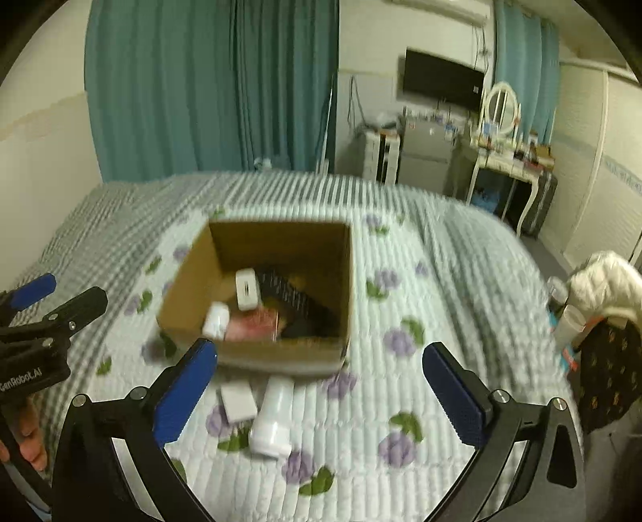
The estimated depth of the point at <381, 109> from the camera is 69.5 in.
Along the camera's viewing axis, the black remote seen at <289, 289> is 14.8 in out.
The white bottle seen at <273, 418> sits 9.5 in from the camera.
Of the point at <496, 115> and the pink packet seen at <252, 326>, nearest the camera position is the pink packet seen at <252, 326>.
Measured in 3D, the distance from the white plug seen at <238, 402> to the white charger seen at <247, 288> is 6.1 in.
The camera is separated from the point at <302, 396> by 11.2 in.
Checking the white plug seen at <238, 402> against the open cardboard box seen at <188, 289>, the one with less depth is the white plug.
